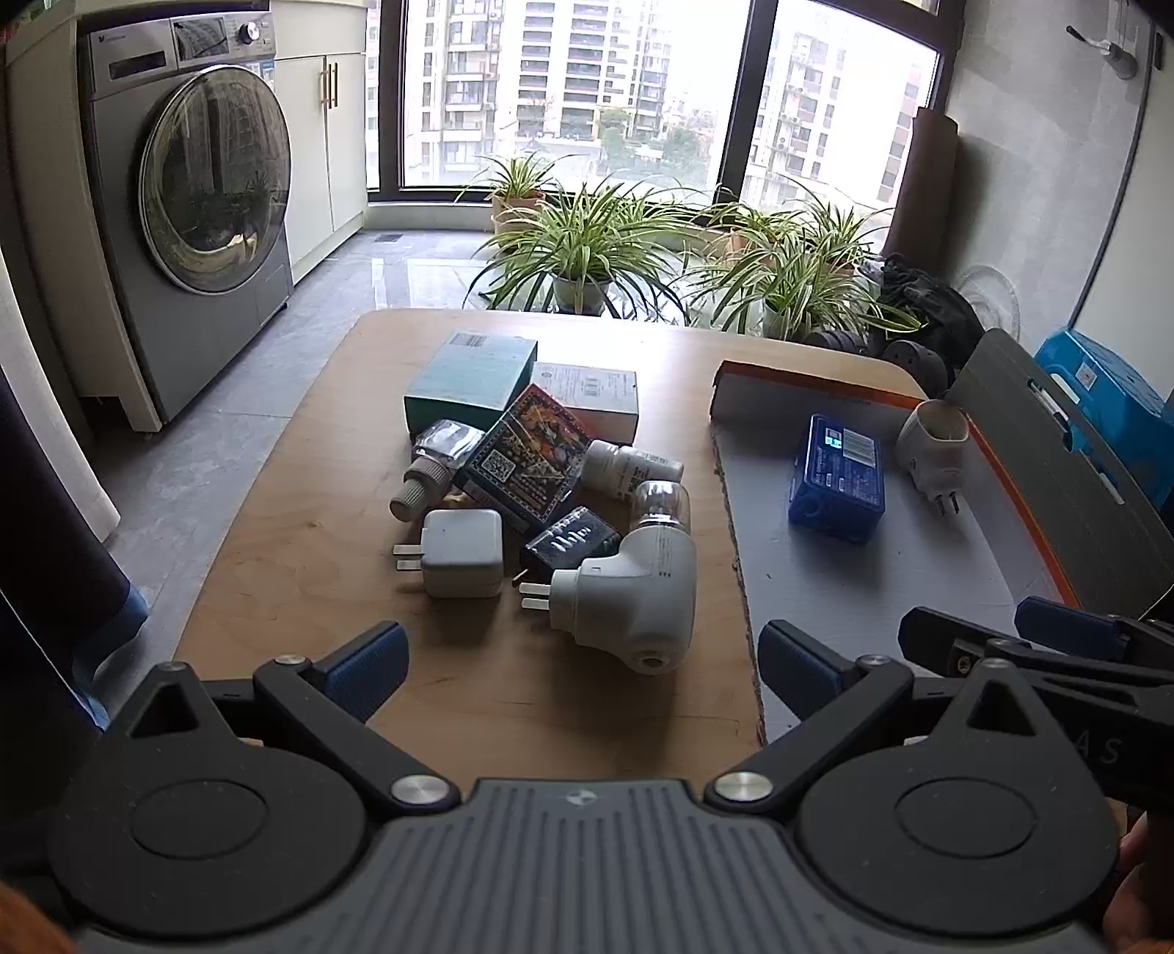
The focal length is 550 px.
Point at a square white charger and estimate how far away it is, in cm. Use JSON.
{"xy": [464, 552], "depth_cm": 25.7}
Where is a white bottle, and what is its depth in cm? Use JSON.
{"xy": [631, 467], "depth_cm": 30.9}
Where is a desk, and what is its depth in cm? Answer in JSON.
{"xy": [308, 529], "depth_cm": 29.0}
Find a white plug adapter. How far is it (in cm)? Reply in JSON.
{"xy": [933, 448], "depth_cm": 33.4}
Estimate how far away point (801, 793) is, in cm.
6.0
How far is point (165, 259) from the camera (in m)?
0.68
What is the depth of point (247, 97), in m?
0.72
